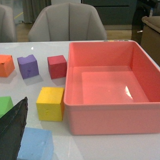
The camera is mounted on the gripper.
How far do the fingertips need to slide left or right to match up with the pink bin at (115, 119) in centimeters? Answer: 7.7 centimetres right
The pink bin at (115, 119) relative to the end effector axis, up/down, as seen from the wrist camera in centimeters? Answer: 20.2 centimetres down
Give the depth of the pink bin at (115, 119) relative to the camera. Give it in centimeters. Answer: 34.1 centimetres
